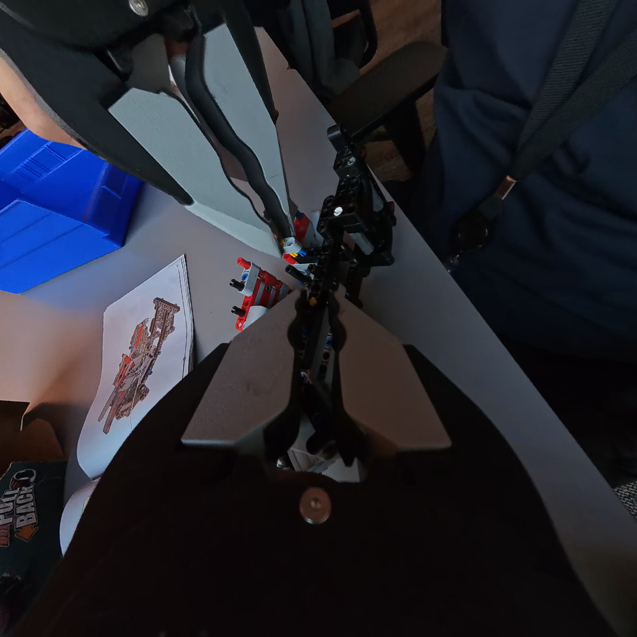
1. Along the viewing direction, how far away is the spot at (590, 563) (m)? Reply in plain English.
I'd say 0.112 metres.
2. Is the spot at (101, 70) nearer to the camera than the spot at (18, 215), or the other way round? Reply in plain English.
Looks like the spot at (101, 70).
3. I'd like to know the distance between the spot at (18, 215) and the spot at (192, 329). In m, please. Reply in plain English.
Straight line: 0.242 metres.
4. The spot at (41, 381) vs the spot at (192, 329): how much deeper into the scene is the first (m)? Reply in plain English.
Around 0.078 metres, I think.
